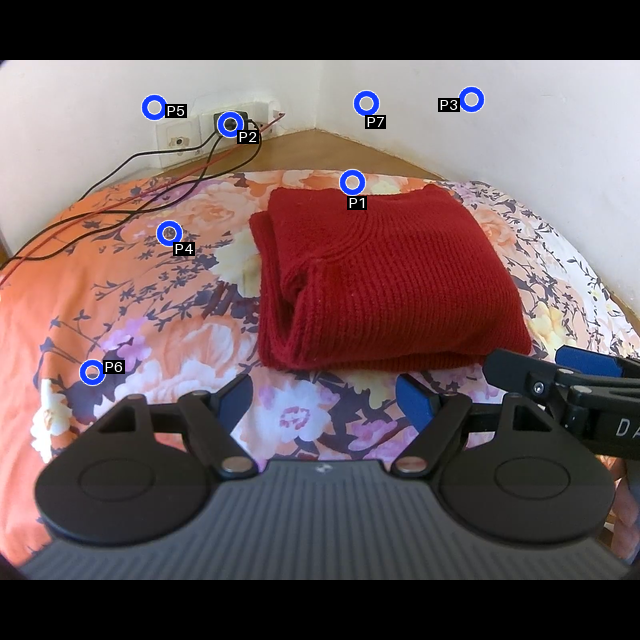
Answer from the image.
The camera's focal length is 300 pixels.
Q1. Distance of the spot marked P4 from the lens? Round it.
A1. The camera sees the spot marked P4 at a depth of 33 cm.

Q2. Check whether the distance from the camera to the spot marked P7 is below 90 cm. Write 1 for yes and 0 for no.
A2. 1

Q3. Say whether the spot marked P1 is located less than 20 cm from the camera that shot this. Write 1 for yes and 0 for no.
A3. 0

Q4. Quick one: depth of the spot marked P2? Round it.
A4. The spot marked P2 is at a depth of 44 cm.

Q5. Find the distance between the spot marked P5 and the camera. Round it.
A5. The distance from the camera to the spot marked P5 is 36 cm.

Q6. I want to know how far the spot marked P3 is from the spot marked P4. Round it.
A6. The distance of the spot marked P3 from the spot marked P4 is about 57 cm.

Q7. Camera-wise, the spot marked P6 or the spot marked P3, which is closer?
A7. When the spot marked P6 and the spot marked P3 are compared by distance to the camera, the closer is the spot marked P6.

